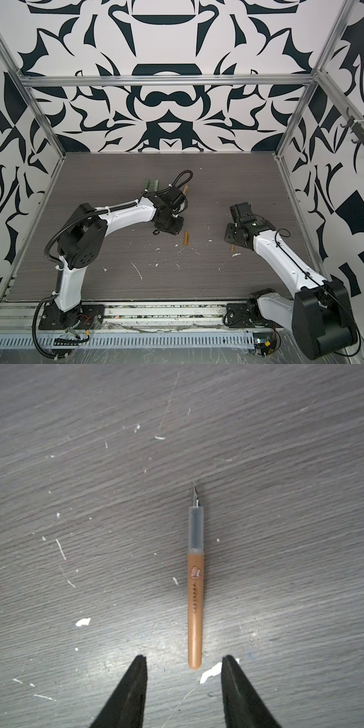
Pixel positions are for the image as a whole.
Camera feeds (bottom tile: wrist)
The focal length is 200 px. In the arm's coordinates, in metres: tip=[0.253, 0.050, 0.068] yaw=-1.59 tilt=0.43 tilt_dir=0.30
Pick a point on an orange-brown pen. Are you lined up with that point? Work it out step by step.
Orange-brown pen: pixel (196, 611)
Where the gripper would land: (193, 619)
Gap right in the picture ≈ 0.001 m
Gap up in the picture ≈ 0.006 m
Picture right, in the arm's axes = (cos(yaw), sin(yaw)) = (cos(-1.59), sin(-1.59)) = (-0.019, -1.000)
Picture up, in the arm's axes = (-sin(yaw), cos(yaw)) = (1.000, -0.019)
Move = gap right × picture right + gap up × picture up = 0.001 × (-0.019, -1.000) + 0.006 × (1.000, -0.019) = (0.006, -0.001) m
Goal = tip + move = (0.253, 0.050) + (0.006, -0.001) = (0.259, 0.049) m
Distance to move = √(0.006² + (-0.001)²) = 0.006 m
Lined up (within 0.02 m)? 0.006 < 0.02, so yes
